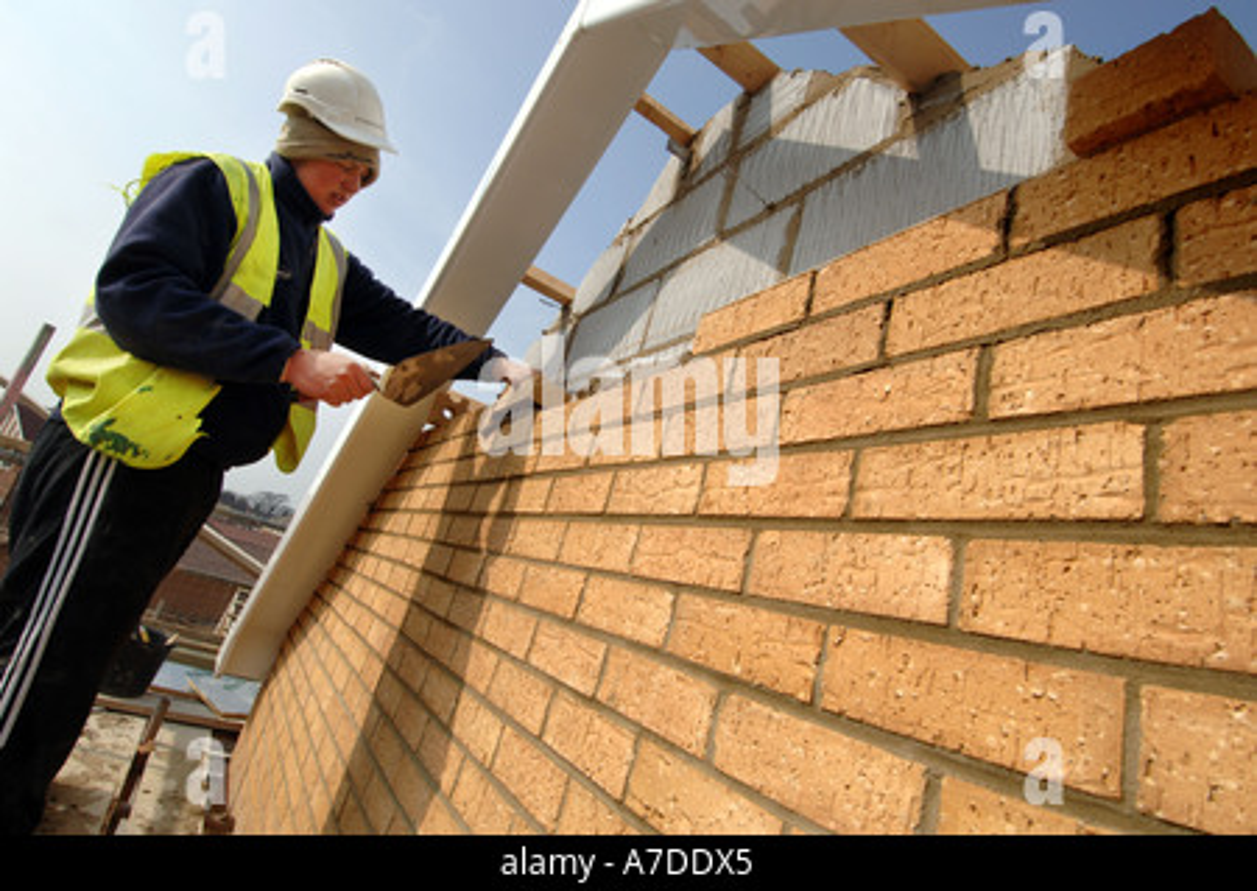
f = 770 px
closest to cam between the trowel and the spot at [1191, 453]? Tell me briefly.
Answer: Pretty sure it's the spot at [1191, 453].
What's the camera depth reading for the white hard hat? Use centimetres. Tell me briefly.
Answer: Its depth is about 148.9 centimetres.
Need depth of the spot at [850, 520] from the camera. Use centimetres. Tell me briefly.
Answer: Roughly 72.1 centimetres.
depth from camera for the spot at [987, 565]
Use centimetres. Tell me briefly.
Answer: Looks like 62.4 centimetres.
